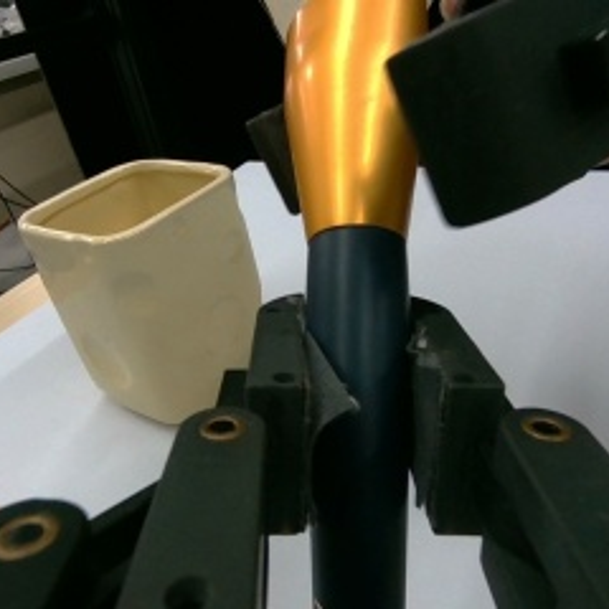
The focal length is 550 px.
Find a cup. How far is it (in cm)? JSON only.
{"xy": [138, 244], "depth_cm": 22.1}
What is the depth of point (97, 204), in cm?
28.3
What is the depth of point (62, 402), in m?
0.313
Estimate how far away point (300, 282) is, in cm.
38.1
